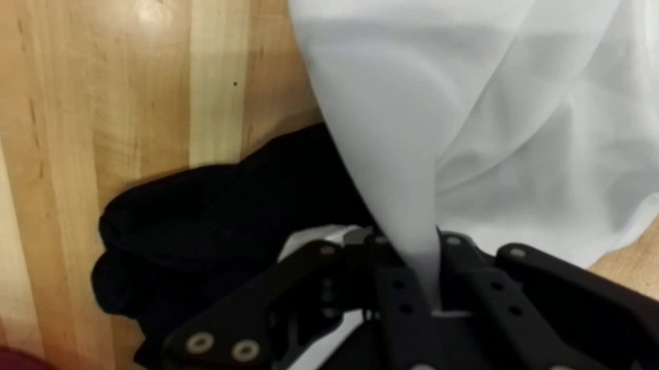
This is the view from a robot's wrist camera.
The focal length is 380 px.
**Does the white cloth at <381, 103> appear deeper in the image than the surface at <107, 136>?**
no

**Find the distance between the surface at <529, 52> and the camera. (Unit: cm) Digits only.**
16.3

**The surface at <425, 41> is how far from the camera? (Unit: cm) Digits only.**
16.2

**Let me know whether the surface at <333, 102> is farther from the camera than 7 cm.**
yes

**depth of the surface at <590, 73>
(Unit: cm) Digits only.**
16.3

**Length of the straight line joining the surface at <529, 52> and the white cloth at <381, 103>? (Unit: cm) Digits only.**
6.9

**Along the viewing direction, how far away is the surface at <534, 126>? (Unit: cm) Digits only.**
17.2

